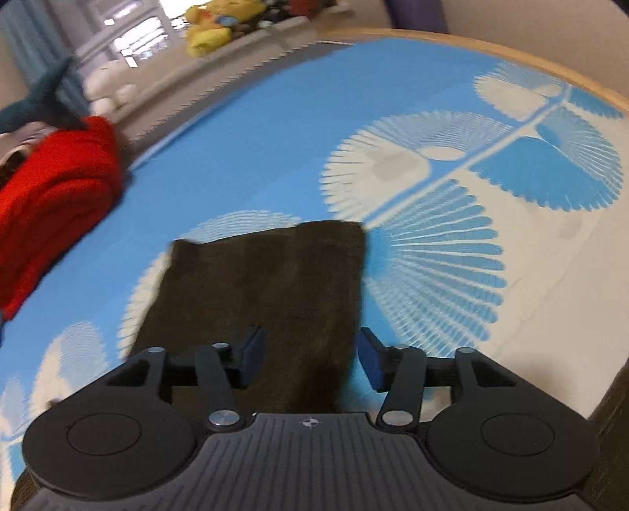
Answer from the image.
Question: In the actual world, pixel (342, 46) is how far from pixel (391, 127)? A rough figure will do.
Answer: approximately 647 millimetres

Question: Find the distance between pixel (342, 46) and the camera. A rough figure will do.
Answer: approximately 770 millimetres

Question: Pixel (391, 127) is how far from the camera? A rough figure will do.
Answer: approximately 380 millimetres

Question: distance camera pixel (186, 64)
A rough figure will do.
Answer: approximately 850 millimetres

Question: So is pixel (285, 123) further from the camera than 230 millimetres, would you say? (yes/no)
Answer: yes

